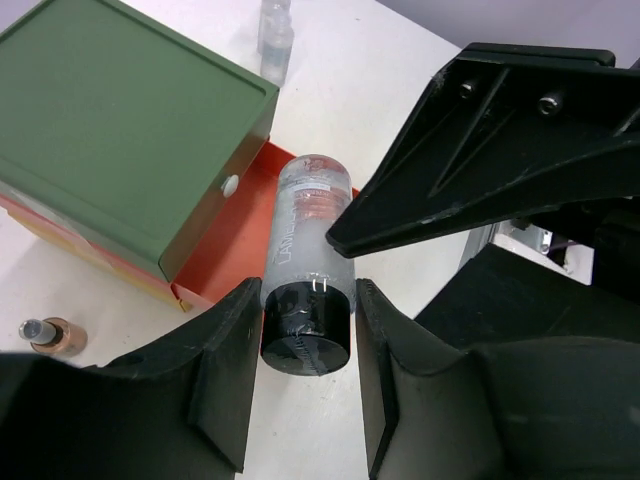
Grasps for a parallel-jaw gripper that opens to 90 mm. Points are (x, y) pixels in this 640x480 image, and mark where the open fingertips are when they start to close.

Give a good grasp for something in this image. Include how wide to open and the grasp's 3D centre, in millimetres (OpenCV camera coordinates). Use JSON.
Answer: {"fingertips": [[37, 357], [62, 313]], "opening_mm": 43, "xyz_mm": [-261, 86, 370]}

